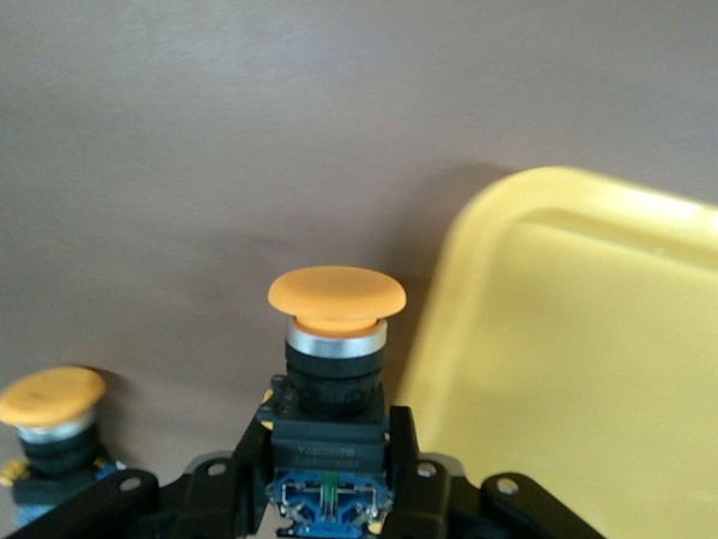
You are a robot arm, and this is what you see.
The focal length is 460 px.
[request] Are the camera and point x=125, y=218 separated by more than 10 centimetres?
[reply] Yes
[request] What depth does the camera see point x=299, y=186 at?
[reply] 19.5 centimetres
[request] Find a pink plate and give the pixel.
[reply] No pink plate in this image
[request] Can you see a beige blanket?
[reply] No
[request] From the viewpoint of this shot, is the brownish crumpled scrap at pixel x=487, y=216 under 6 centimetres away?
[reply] Brownish crumpled scrap not found
[request] Say the depth of the yellow-capped button at pixel x=332, y=373.
[reply] 12.7 centimetres
